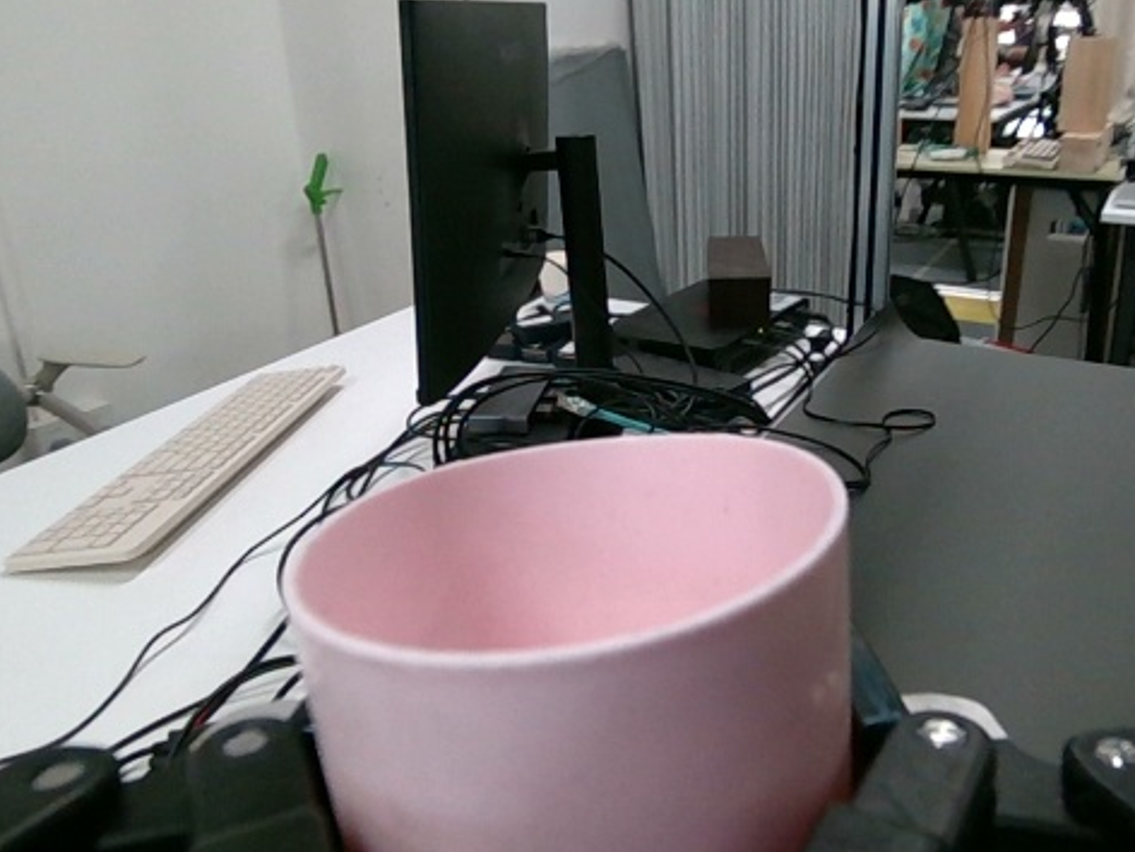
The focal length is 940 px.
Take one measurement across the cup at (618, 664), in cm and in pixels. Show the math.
Physical size ~ 6.2 cm
Edges: (301, 664), (847, 664)
Size in pixels = 847 - 301 = 546 px
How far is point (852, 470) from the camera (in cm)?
93.7
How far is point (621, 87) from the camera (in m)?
2.636
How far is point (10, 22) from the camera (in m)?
1.910
